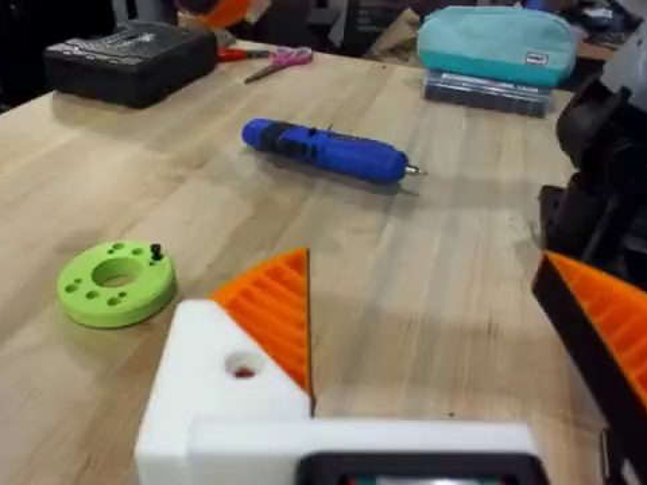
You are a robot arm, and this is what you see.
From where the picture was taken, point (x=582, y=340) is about 185 mm away.
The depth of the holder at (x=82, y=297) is 365 mm.
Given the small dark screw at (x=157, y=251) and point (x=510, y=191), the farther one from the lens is point (x=510, y=191).
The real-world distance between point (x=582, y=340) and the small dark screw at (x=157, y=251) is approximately 320 mm.
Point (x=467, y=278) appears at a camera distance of 448 mm.
